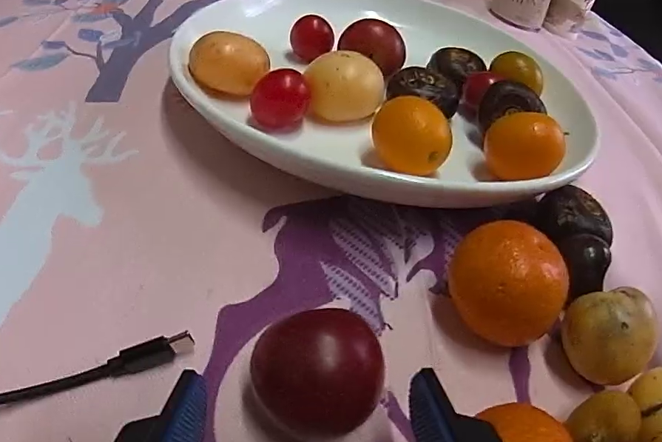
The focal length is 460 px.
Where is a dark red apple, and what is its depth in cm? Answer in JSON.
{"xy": [315, 367], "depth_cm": 11.1}
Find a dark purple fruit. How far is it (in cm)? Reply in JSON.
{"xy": [414, 79], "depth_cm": 22.4}
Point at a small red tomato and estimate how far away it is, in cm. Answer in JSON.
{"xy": [311, 36], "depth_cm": 25.6}
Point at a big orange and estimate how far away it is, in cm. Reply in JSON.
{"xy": [508, 277], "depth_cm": 14.1}
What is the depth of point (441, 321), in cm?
17.0
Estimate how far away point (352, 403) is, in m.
0.11
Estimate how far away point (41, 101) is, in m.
0.23
